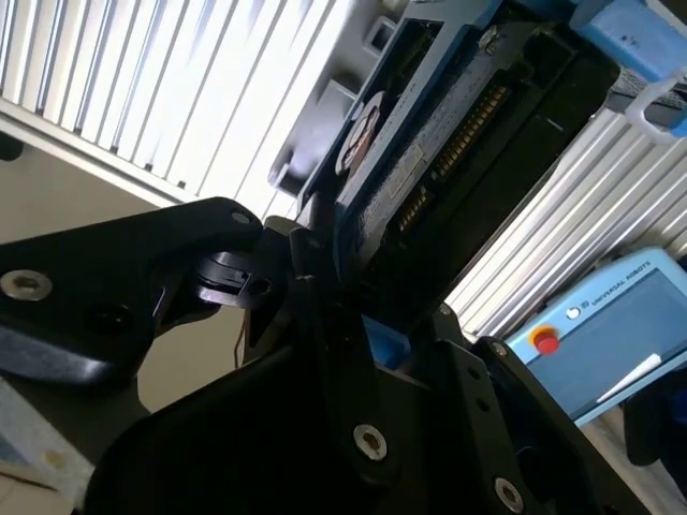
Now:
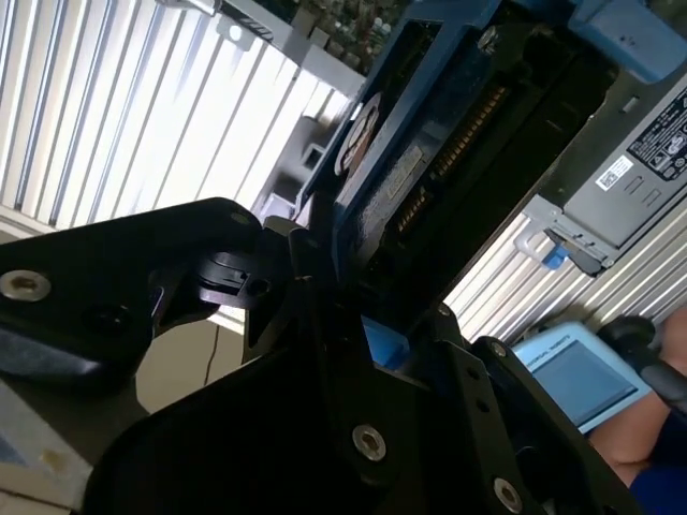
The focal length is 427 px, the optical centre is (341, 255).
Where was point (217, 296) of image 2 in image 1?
moved
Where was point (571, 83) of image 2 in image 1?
moved
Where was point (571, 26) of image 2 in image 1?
on the gripper
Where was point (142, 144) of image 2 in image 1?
[177, 43]
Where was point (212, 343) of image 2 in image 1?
hidden
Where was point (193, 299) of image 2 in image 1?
on the gripper
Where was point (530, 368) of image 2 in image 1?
[603, 303]
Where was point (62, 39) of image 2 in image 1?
out of view
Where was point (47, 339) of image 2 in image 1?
on the gripper
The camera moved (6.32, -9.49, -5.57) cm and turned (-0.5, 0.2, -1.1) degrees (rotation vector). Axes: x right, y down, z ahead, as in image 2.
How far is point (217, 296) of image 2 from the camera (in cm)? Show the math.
In image 1: it moved, so can't triangulate
Depth ~ 10.9 cm
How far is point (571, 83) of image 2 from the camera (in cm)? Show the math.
In image 1: it moved, so can't triangulate
Depth ~ 9.0 cm
